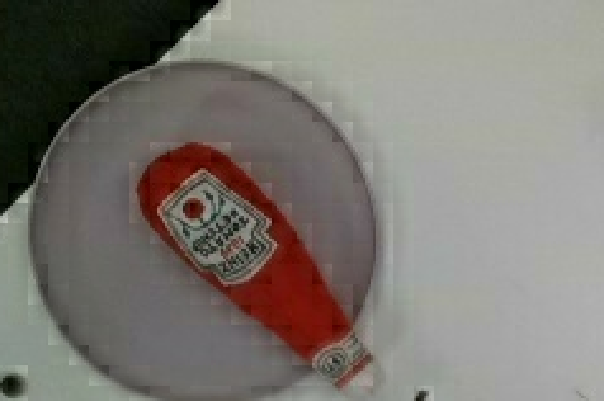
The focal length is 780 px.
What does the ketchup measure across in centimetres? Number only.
5.6
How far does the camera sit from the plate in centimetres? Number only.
54.1
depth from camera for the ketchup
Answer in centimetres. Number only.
49.5
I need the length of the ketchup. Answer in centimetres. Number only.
19.8
